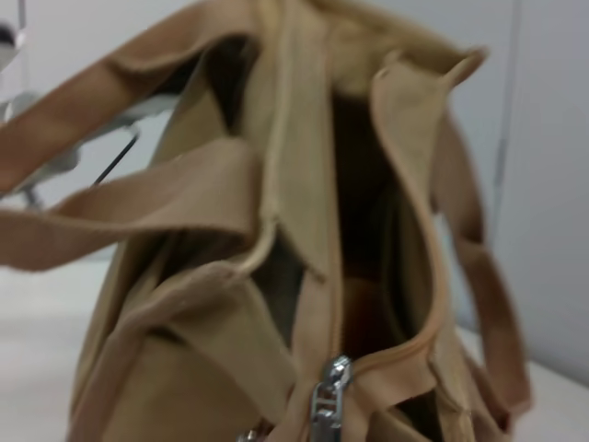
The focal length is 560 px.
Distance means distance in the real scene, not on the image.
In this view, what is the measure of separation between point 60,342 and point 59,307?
0.094 meters

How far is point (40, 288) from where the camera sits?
0.704 meters

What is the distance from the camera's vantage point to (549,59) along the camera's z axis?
593 mm

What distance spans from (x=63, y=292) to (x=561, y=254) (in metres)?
0.580

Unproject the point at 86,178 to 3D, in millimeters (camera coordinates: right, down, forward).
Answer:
(-301, -62, 788)

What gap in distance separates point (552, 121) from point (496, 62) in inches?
3.99

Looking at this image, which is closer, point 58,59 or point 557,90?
point 557,90

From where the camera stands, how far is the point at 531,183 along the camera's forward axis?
61.6 centimetres

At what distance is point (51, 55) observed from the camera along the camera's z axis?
0.719m

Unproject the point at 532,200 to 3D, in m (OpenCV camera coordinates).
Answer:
(0.254, -0.024, 0.616)

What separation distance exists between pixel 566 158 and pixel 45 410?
0.540m

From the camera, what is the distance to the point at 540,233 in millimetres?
611

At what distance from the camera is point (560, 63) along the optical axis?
0.583m

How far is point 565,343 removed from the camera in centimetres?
59.4

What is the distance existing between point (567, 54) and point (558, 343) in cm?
30.3

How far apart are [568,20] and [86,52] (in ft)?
1.899

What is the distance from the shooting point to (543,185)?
1.983 feet

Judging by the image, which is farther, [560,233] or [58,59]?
[58,59]

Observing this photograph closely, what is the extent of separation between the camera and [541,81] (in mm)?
602

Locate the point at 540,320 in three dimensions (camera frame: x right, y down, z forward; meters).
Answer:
(0.263, 0.108, 0.616)
